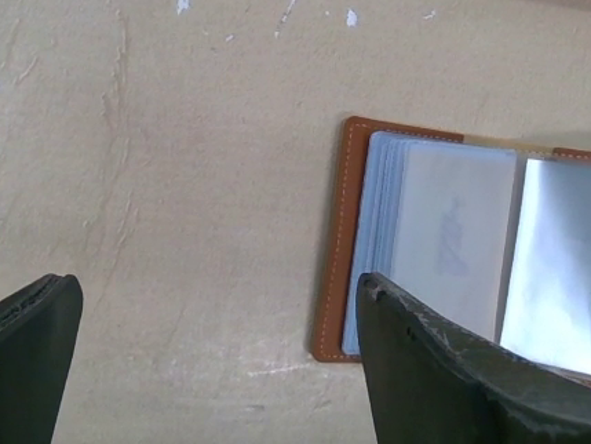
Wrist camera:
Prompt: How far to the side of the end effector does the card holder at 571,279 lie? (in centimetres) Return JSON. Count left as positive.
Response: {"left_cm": -14.7}

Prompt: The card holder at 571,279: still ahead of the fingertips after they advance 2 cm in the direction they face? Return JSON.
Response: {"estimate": true}

